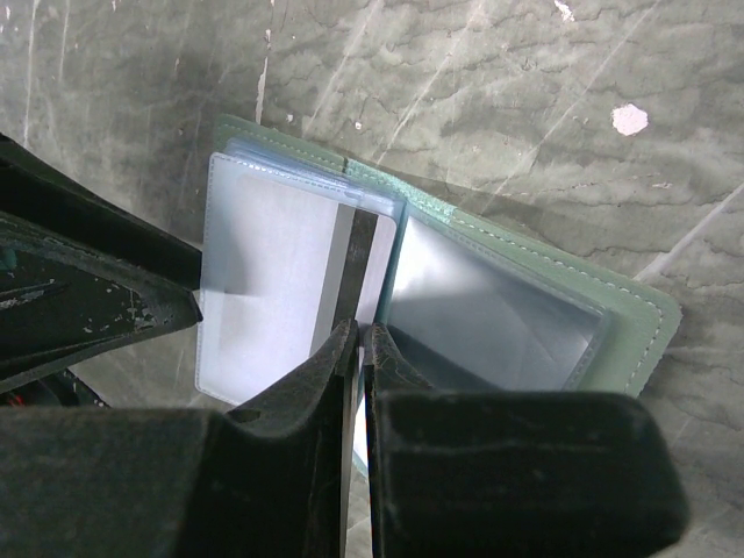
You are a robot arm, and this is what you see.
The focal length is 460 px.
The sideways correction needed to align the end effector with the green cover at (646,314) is 69 mm to the right.
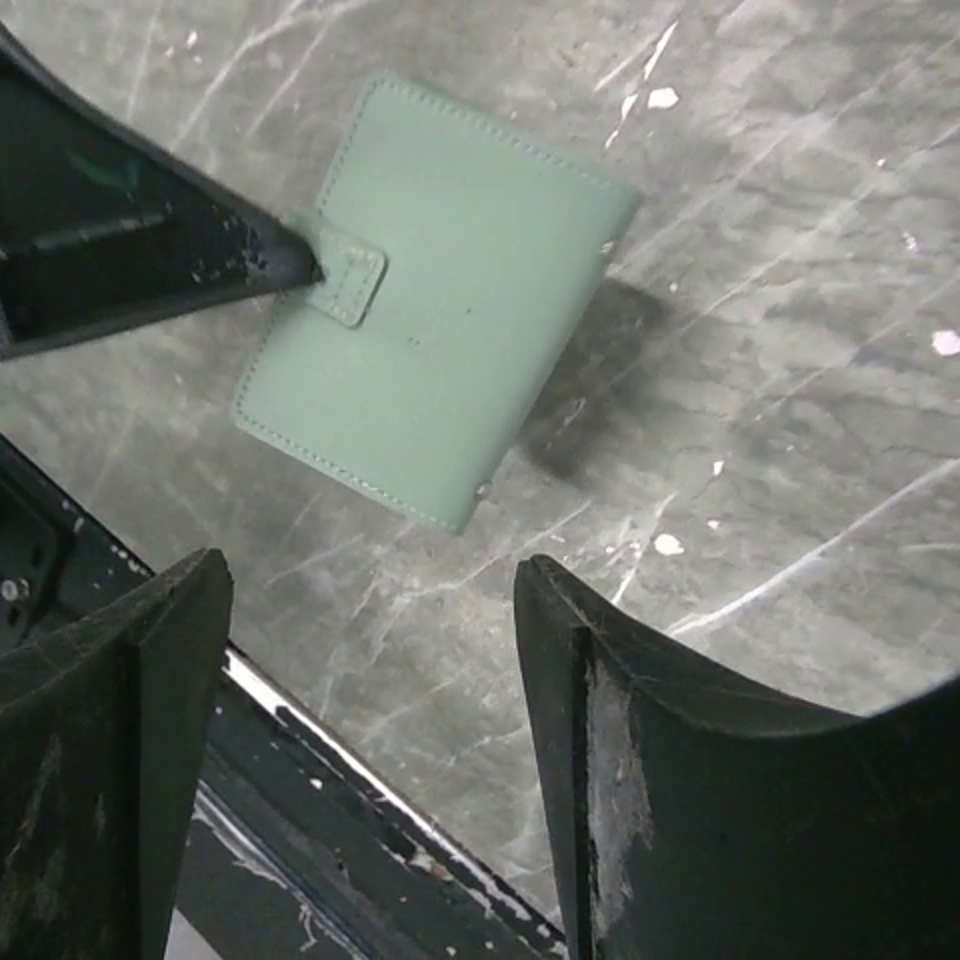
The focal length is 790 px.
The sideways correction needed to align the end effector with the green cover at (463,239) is 19 mm to the right.
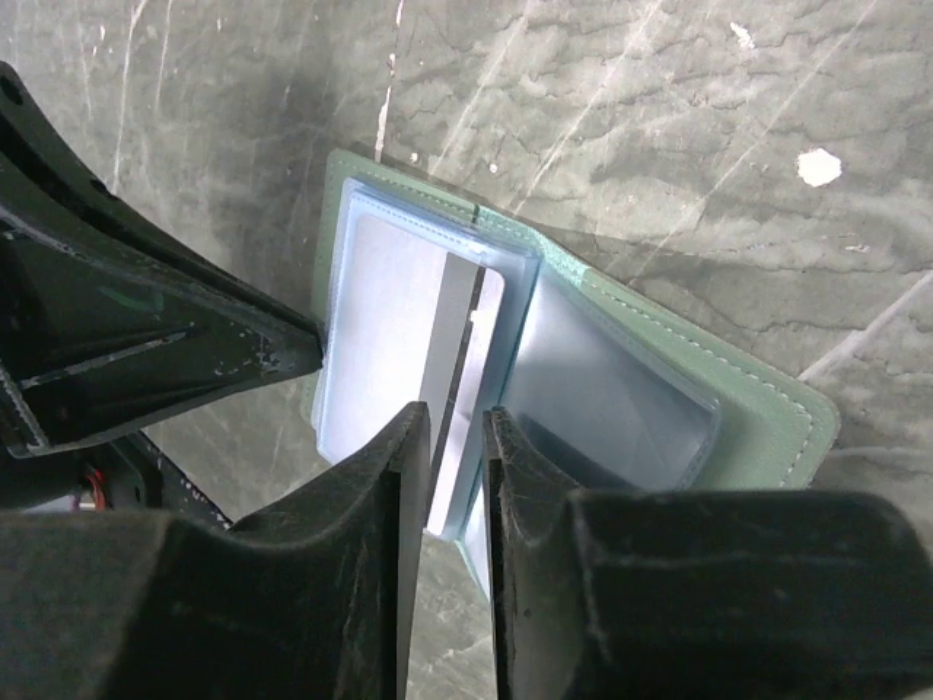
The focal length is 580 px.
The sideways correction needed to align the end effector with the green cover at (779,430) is 66 mm to the right.
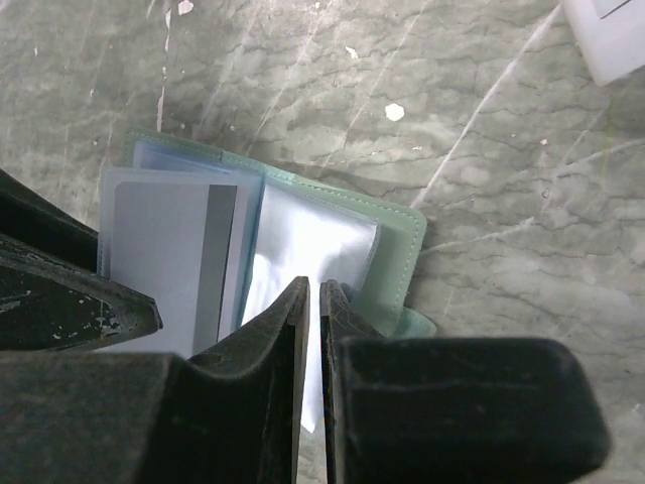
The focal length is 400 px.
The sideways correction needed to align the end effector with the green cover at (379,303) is 23 mm to the right.
